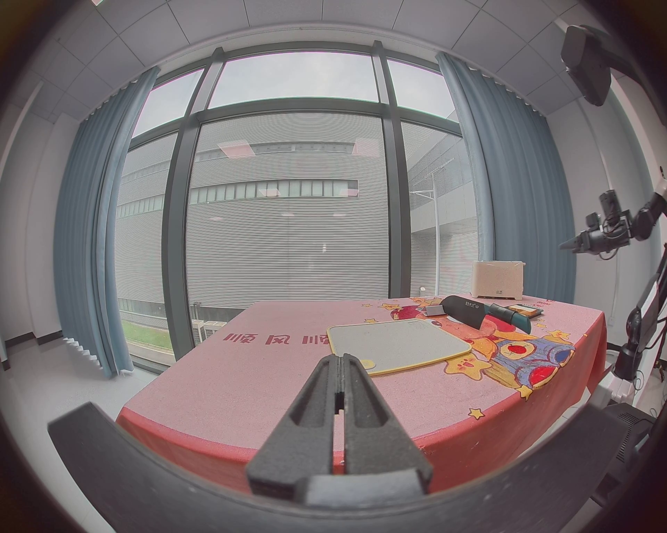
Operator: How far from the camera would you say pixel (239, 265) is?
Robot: Approx. 110.0 centimetres
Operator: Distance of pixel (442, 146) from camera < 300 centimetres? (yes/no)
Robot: Yes
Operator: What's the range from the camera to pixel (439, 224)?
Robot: Approx. 116.4 centimetres
